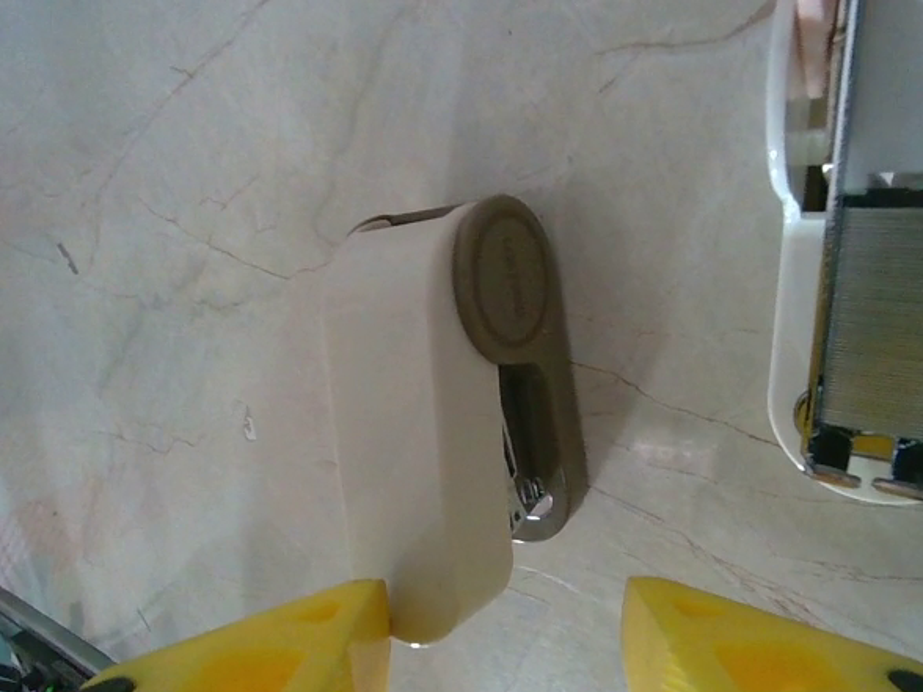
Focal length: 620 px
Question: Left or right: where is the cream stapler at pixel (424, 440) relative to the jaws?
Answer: left

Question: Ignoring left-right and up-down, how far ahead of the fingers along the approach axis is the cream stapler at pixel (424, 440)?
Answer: 0.6 cm

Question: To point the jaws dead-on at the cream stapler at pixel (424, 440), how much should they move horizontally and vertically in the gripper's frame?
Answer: left 1.1 cm, up 2.6 cm

